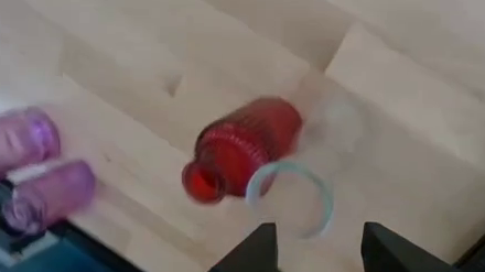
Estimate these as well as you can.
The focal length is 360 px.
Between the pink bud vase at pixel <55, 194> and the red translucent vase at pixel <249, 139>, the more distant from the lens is the pink bud vase.
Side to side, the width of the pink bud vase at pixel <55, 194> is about 48 mm.
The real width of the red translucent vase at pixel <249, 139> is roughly 42 mm.
